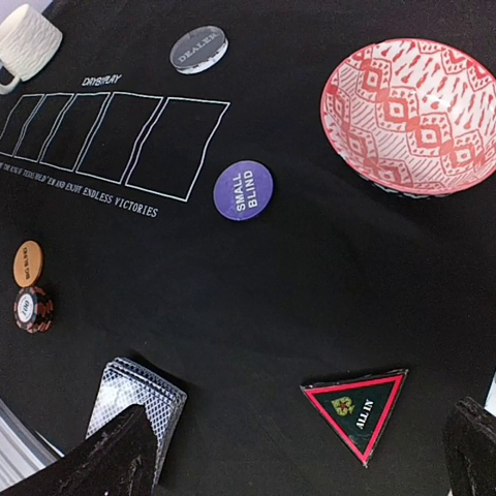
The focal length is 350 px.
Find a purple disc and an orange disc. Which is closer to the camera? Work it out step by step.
Purple disc: pixel (244, 188), depth ~ 25.5 cm
Orange disc: pixel (28, 262), depth ~ 28.7 cm
Compare the depths: 25.5 < 28.7
Closer: purple disc
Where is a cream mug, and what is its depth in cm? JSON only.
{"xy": [26, 40], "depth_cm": 33.4}
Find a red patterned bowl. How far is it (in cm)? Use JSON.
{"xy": [415, 114], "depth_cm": 23.4}
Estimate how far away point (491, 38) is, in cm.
25.0
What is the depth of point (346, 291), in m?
0.224
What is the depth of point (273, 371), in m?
0.221
